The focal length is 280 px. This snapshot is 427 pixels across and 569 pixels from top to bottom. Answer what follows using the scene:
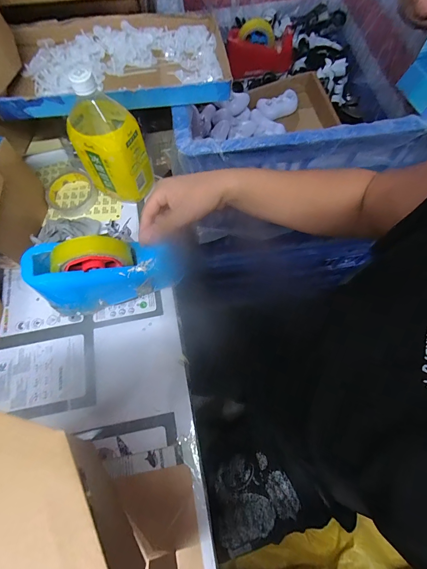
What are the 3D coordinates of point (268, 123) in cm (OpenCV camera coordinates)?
(14.7, -43.7, 75.6)

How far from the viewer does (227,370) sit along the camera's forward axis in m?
0.636

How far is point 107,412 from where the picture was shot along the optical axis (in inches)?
14.91

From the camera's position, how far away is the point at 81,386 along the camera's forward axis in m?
0.389

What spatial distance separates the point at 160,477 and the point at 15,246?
0.400m

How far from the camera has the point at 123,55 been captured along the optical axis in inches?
19.03

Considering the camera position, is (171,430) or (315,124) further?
(315,124)

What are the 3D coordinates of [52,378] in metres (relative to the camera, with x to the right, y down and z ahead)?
(-0.232, 0.136, 0.394)

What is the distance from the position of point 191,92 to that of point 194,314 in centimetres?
43.6

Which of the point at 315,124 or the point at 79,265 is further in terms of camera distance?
the point at 315,124

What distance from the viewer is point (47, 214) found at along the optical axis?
19.67 inches

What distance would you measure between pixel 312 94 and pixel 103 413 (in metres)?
0.918

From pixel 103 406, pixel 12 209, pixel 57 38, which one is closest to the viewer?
pixel 103 406

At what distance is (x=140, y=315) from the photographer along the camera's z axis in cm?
42.8

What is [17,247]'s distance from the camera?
1.428ft

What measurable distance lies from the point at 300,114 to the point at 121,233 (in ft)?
2.158

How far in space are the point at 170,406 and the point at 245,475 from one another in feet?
0.709

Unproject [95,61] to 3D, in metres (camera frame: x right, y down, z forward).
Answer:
(-0.207, -0.391, 0.478)

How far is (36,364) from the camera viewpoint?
401 millimetres

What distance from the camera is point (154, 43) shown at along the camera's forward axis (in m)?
0.504

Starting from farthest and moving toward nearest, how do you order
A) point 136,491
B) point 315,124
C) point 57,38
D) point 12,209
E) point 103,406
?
point 315,124 > point 57,38 > point 12,209 > point 103,406 > point 136,491

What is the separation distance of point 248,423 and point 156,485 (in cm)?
26.6

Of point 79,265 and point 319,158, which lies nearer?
point 79,265
